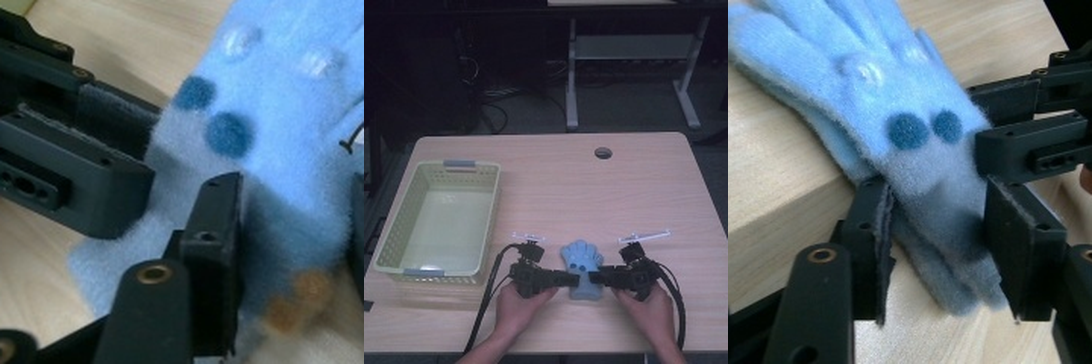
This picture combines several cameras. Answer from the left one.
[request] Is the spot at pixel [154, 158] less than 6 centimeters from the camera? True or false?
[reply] false
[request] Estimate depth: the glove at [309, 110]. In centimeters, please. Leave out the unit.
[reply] 11.0
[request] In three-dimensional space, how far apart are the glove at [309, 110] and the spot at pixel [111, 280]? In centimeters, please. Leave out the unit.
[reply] 7.5
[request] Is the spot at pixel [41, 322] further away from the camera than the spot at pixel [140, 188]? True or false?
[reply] true
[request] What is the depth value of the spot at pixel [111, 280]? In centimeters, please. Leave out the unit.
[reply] 12.7
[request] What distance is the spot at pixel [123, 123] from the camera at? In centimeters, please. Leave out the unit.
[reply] 14.5
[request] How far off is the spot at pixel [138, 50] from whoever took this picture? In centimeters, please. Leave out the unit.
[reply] 19.0
